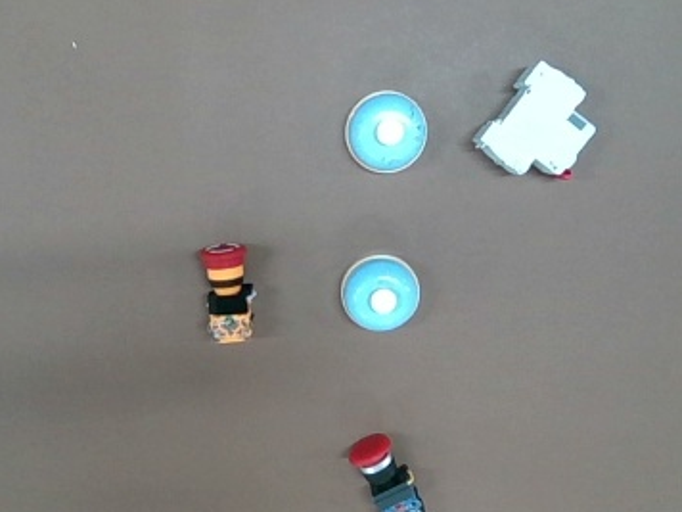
Prompt: Does the point at (211, 401) fall at a range of less than 100 centimeters from the camera? Reply YES or NO.
Response: YES

Prompt: distance from camera to the point at (667, 83)? Use cm.
Response: 60.2 centimeters from the camera.

Prompt: Let me know the depth of the point at (257, 384). Use cm.
Response: 63.0 centimeters or so.

Prompt: Between the point at (292, 463) and the point at (303, 384), how far is it? Use cm.
Response: Around 7.2 centimeters, point to point.

Prompt: depth from camera for the point at (303, 384)
Use cm.
Response: 63.1 centimeters.

